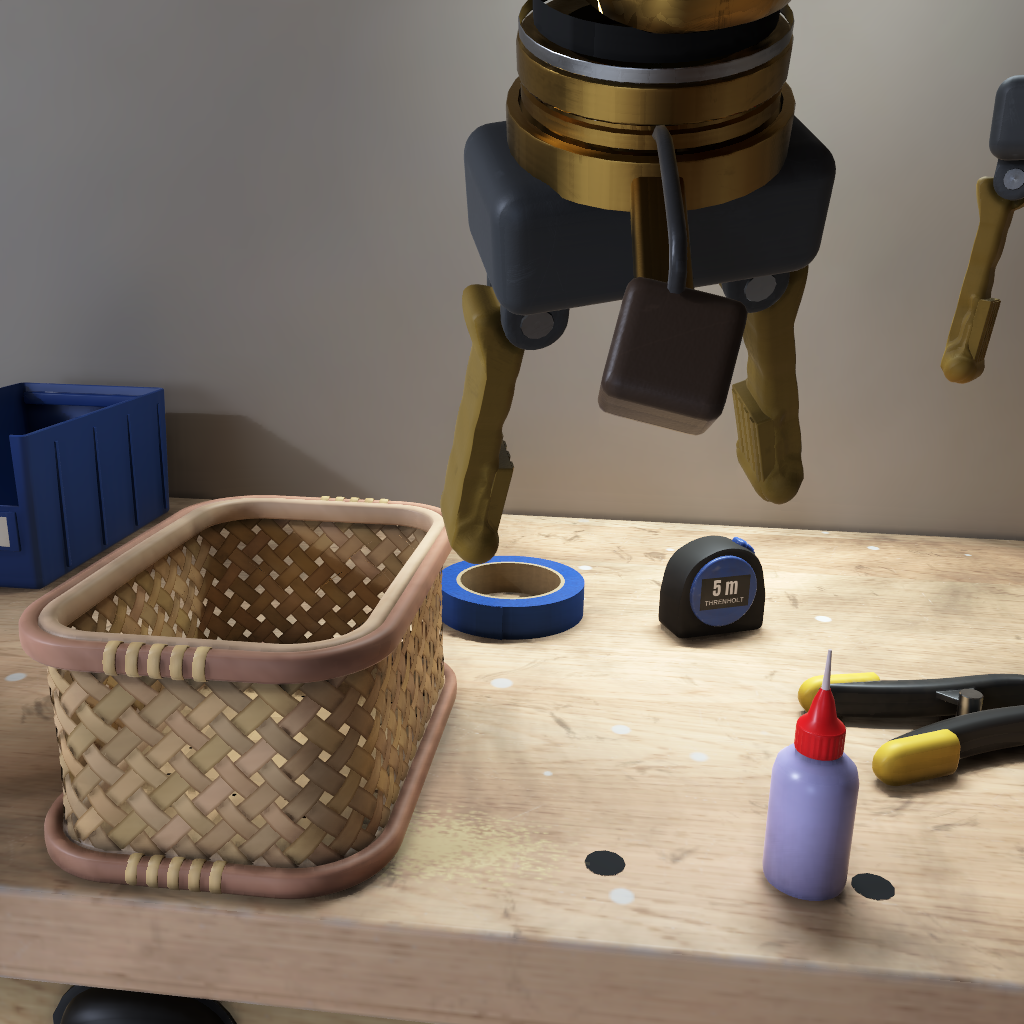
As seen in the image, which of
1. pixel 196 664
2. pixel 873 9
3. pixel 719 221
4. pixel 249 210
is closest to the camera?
pixel 719 221

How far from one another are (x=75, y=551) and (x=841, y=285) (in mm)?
717

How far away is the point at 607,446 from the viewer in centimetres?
97.6

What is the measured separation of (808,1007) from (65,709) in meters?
0.34

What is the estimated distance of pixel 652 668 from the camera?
656mm

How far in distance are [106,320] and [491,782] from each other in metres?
0.71

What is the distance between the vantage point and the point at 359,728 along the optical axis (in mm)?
427

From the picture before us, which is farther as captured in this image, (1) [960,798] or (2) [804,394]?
(2) [804,394]

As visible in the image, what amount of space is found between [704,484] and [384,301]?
1.193 ft

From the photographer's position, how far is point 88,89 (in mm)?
939

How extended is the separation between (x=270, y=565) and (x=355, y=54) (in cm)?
52.9

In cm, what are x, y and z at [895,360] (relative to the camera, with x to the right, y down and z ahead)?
(36.0, -14.2, 92.2)

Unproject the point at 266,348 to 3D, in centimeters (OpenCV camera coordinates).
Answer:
(-24.7, -16.5, 98.9)

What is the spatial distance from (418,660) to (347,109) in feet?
2.00

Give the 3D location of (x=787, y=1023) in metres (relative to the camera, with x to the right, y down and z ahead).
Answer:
(0.113, 0.209, 0.401)

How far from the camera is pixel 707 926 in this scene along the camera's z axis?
41.4 centimetres

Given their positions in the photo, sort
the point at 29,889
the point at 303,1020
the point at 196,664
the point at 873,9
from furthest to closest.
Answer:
the point at 873,9 > the point at 303,1020 > the point at 29,889 > the point at 196,664

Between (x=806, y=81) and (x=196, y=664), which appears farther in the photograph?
(x=806, y=81)

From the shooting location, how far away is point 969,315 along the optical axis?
1.534 feet

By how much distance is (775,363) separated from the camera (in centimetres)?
29.9

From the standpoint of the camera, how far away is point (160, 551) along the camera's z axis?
1.765 ft

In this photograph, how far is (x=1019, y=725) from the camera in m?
0.55

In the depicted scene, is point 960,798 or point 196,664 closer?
point 196,664
